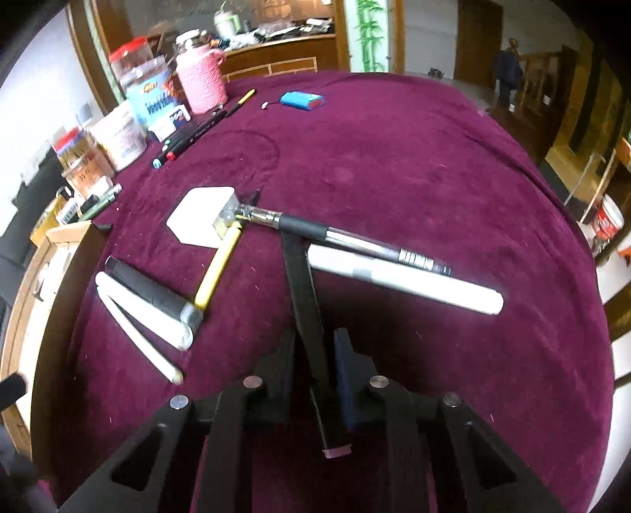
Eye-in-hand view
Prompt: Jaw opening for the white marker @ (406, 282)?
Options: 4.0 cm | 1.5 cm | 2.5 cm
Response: 1.5 cm

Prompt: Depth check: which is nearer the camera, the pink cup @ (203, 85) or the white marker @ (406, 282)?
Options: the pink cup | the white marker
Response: the white marker

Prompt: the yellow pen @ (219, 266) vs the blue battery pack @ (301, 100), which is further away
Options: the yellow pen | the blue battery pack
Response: the blue battery pack

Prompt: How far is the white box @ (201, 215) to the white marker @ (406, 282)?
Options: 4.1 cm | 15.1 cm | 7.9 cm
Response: 15.1 cm

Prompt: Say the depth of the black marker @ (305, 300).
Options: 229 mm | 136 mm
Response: 136 mm

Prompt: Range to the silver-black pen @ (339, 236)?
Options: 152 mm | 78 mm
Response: 152 mm

